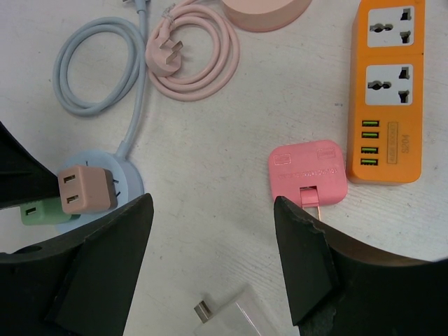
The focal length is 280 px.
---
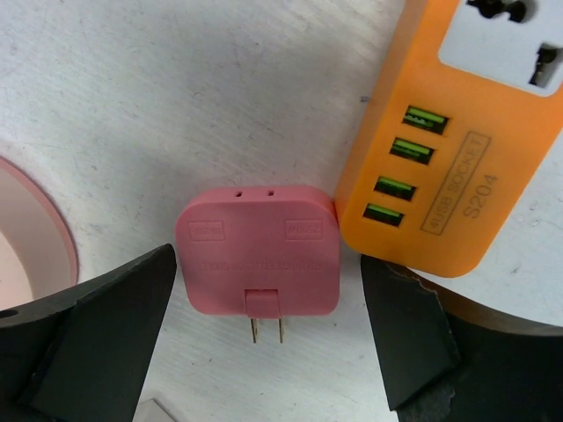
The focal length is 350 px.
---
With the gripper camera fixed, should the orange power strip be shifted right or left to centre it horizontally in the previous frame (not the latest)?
left
